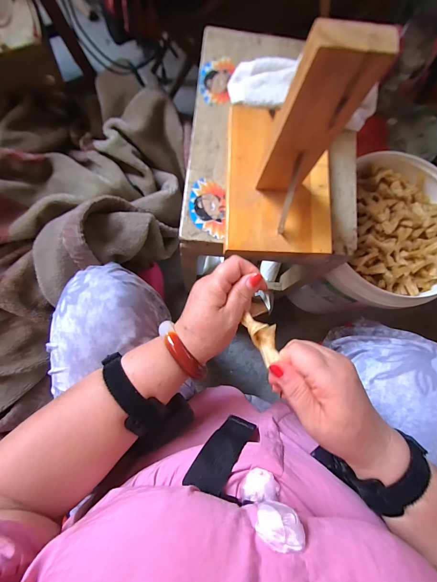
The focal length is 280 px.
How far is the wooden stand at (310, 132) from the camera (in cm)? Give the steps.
Opposite edges: (335, 19), (255, 253)
Real span: about 26.4 cm
Apparent span = sqrt((335 - 255)^2 + (253 - 19)^2) = 247 px
Distance = focal length * real span / apparent span = 280 * 26.4 / 247 = 29.9 cm
